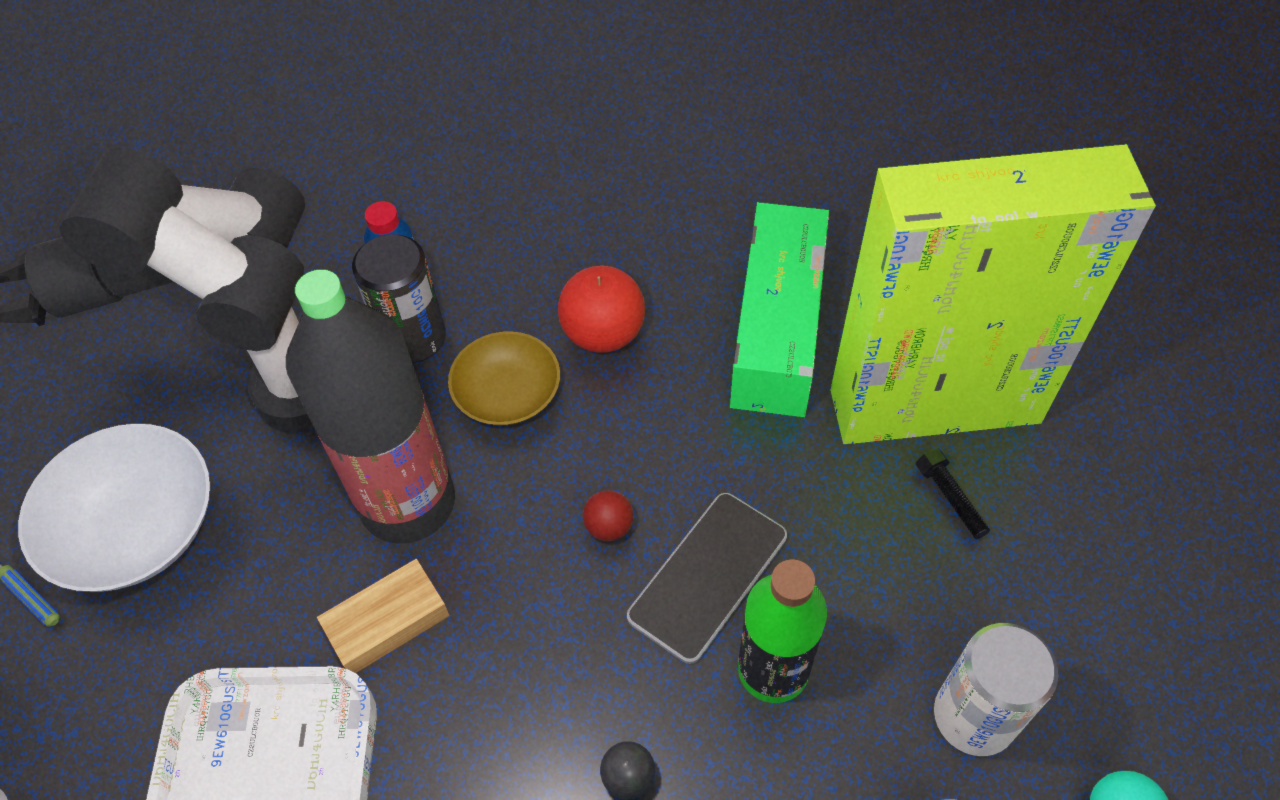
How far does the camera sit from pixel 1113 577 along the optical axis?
981 millimetres

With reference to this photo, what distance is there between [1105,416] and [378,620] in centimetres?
68.5

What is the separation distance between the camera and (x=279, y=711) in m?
0.932

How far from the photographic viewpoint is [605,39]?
53.79 inches

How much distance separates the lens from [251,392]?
1063 mm

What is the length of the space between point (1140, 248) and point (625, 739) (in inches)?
28.62

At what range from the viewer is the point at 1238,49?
52.43 inches

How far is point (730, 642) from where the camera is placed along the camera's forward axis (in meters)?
0.958

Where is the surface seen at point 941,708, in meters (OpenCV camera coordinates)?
(0.236, 0.241, 0.893)

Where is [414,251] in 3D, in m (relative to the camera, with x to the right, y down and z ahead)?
(-0.205, -0.135, 1.036)

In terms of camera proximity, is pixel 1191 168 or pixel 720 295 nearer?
pixel 720 295

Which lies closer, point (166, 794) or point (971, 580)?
point (166, 794)

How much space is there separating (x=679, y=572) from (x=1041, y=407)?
1.197 feet

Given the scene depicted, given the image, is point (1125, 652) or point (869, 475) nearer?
point (1125, 652)

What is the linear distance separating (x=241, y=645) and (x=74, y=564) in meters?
0.170

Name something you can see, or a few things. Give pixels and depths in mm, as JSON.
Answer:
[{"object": "can", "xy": [995, 689], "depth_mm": 807}, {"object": "bolt", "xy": [951, 491], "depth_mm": 1009}]

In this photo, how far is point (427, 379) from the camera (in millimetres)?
1108

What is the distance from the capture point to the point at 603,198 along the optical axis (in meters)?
1.229
